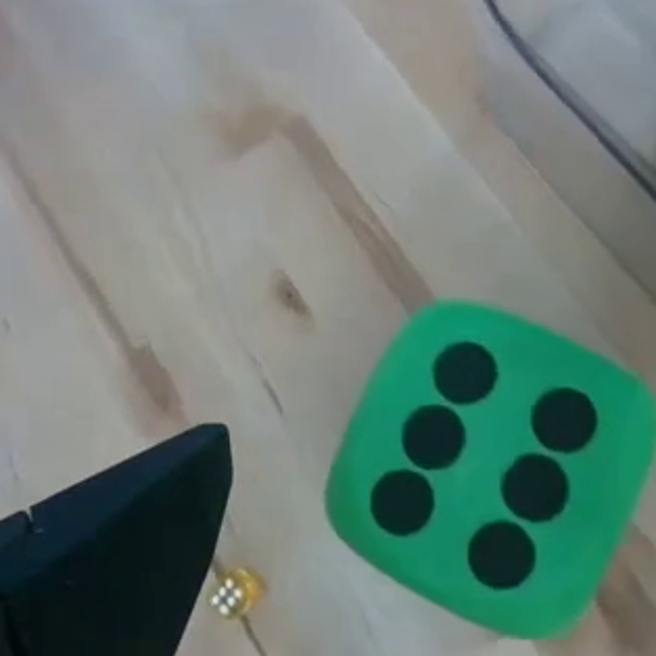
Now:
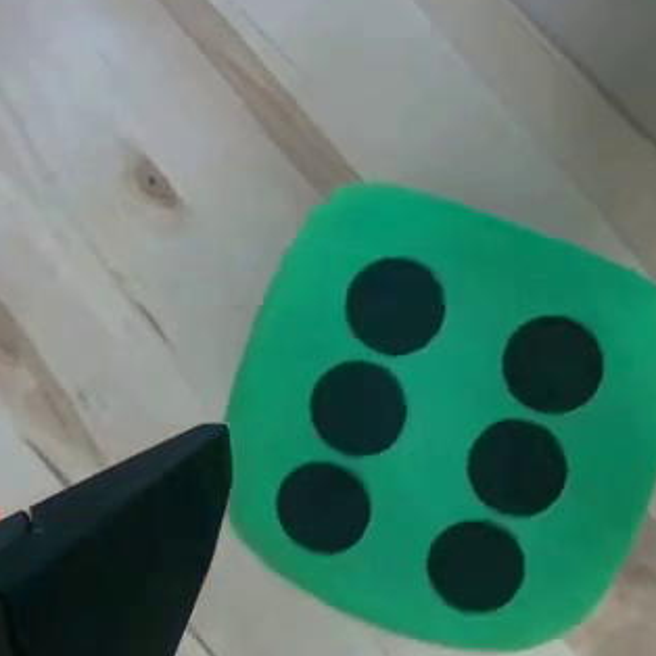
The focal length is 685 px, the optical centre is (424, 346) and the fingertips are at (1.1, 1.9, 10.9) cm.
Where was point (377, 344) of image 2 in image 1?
[450, 395]
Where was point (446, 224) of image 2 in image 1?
[501, 325]
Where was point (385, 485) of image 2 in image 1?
[445, 490]
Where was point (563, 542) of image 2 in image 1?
[563, 543]
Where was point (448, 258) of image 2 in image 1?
[501, 345]
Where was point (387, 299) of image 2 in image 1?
[459, 367]
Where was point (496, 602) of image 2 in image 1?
[514, 582]
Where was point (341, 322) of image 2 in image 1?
[429, 378]
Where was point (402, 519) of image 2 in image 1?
[454, 515]
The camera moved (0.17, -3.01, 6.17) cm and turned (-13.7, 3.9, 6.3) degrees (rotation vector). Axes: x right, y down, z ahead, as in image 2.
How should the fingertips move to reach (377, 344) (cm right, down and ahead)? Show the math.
Match in image 1: (450, 395)
Lens distortion: small
Corrected for the turn = (450, 395) rotated by (13.7, -3.9, -6.3) degrees = (399, 230)
Parallax in y = 230 − 344 = -114 px
Pixels from centre = 230 − 346 = -116 px
Depth = (focal length × move down − pixels from centre × move ahead) / parallax = (685 × (-3.01) − (-116) × 6.17) / (-114) = (-2061.85 − (-715.72)) / (-114) = -1346.13 / (-114) = 11.8 cm
Right of the camera = (x − centre x) × depth / focal length = (377 − 424) × 11.8 / 685 = -0.8 cm
Down from the camera = (y − centre y) × depth / focal length = (344 − 346) × 11.8 / 685 = 0.0 cm
Offset = (right, down, depth) − fingertips = (-0.8, 0.0, 11.8) − (1.1, 1.9, 10.9) = (-1.9, -1.9, 0.9) cm
Between the fingers? maybe
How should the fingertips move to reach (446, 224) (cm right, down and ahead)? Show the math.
Match in image 1: (501, 325)
Lens distortion: small
Corrected for the turn = (501, 325) rotated by (13.7, -3.9, -6.3) degrees = (444, 151)
Parallax in y = 151 − 224 = -73 px
Pixels from centre = 151 − 346 = -195 px
Depth = (focal length × move down − pixels from centre × move ahead) / parallax = (685 × (-3.01) − (-195) × 6.17) / (-73) = (-2061.85 − (-1203.15)) / (-73) = -858.7 / (-73) = 11.8 cm
Right of the camera = (x − centre x) × depth / focal length = (446 − 424) × 11.8 / 685 = 0.4 cm
Down from the camera = (y − centre y) × depth / focal length = (224 − 346) × 11.8 / 685 = -2.1 cm
Offset = (right, down, depth) − fingertips = (0.4, -2.1, 11.8) − (1.1, 1.9, 10.9) = (-0.7, -4.0, 0.9) cm
Between the fingers? no
